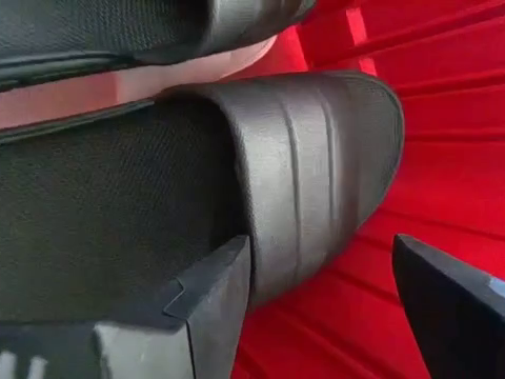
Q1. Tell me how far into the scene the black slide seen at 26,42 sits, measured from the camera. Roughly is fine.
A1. approx. 99 mm

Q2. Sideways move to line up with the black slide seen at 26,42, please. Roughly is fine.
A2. left 88 mm

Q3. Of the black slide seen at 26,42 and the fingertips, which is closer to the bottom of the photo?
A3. the fingertips

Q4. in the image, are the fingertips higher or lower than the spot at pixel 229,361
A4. higher

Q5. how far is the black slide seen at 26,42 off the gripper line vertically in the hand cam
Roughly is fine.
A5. up 62 mm

